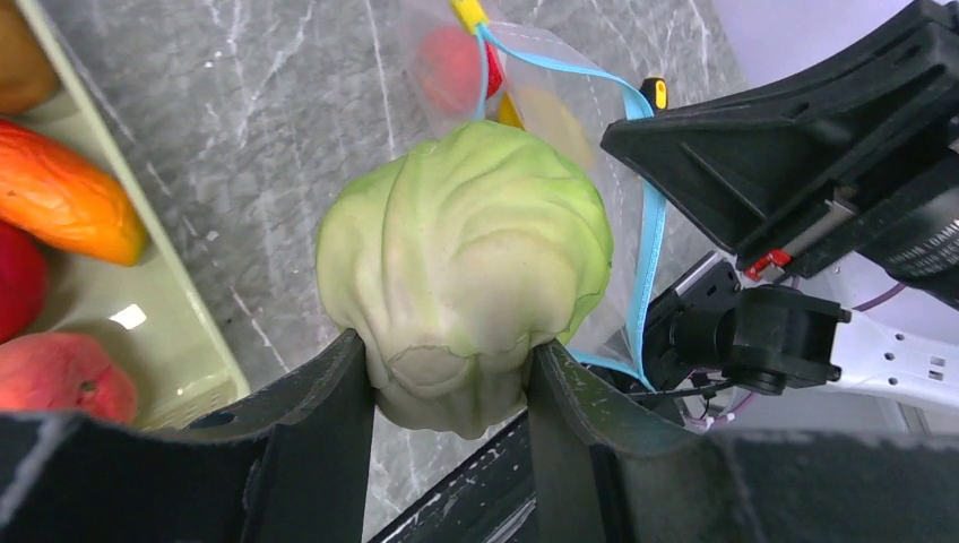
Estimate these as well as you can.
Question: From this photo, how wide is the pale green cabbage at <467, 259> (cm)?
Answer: 7.2 cm

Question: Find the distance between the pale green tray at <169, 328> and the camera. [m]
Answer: 0.324 m

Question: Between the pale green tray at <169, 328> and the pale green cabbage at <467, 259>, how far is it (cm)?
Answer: 29.8 cm

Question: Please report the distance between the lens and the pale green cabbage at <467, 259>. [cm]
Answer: 11.1 cm

